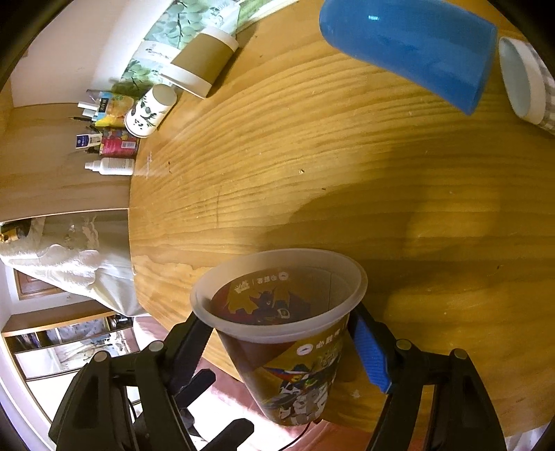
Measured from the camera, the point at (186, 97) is 24 cm away.
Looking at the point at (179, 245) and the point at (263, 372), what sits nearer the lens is the point at (263, 372).
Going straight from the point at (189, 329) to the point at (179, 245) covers 21 cm.
